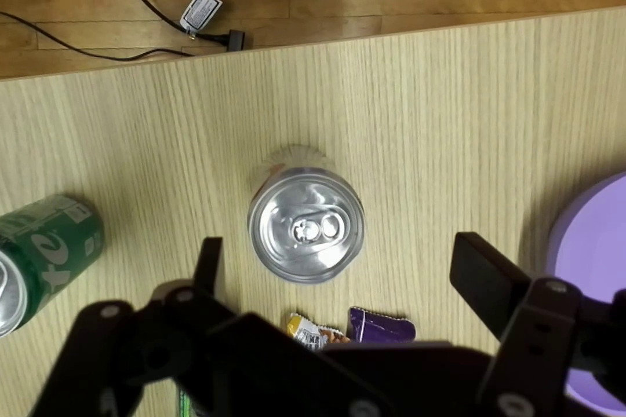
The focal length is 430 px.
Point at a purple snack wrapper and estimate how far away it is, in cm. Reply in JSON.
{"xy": [374, 328], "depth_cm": 31.3}
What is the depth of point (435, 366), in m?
0.090
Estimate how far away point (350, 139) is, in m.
0.287
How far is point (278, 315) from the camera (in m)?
0.321
